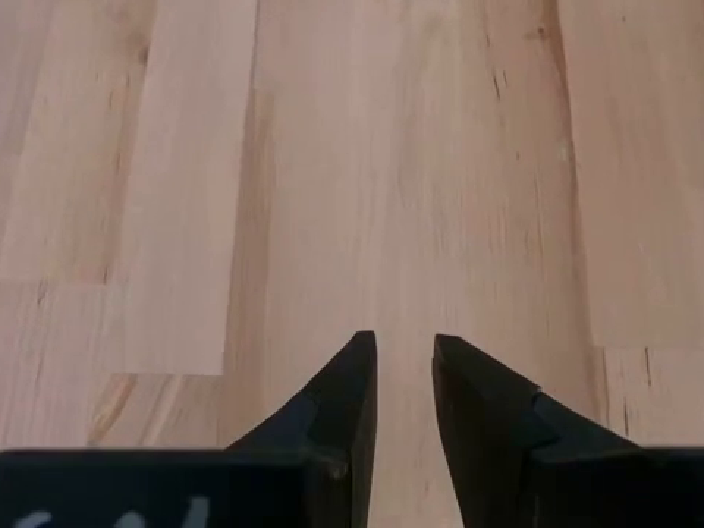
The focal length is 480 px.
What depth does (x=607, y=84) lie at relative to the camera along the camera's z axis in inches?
8.04

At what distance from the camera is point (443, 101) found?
0.666 ft

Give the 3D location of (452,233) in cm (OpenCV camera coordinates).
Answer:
(4.0, -1.2, 18.8)

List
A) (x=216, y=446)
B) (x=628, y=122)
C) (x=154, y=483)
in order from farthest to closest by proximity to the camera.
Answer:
(x=628, y=122), (x=216, y=446), (x=154, y=483)

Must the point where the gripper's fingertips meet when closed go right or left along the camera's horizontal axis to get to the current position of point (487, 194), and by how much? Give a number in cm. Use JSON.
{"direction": "right", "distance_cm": 4.1}

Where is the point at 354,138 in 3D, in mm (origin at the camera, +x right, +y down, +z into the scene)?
(1, -52, 199)

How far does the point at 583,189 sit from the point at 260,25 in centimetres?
15.7

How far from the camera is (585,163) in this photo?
19.5cm

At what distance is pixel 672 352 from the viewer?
175mm

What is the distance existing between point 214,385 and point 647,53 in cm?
23.1

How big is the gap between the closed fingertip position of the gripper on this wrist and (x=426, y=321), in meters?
0.073

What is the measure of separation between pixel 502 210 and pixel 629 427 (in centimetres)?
9.3

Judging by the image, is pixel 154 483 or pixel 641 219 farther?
pixel 641 219

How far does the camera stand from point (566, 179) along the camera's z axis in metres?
0.193

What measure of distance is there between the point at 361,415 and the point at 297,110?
0.160m

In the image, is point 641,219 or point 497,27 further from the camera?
point 497,27

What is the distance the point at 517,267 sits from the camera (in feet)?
0.605

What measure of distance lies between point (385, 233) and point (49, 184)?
0.138m

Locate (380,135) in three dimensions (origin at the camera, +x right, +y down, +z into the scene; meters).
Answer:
(0.012, -0.054, 0.200)

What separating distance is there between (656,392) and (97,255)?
21.9 centimetres

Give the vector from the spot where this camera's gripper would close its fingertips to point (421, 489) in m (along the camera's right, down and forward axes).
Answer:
(0.010, 0.060, 0.057)

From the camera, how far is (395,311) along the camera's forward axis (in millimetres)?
181

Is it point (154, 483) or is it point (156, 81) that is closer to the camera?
point (154, 483)

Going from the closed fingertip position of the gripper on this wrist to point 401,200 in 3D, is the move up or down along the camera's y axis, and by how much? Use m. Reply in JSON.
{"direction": "up", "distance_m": 0.045}

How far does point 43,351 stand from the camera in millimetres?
179

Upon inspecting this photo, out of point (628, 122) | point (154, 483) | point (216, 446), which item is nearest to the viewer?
point (154, 483)

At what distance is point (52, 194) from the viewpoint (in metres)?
0.195
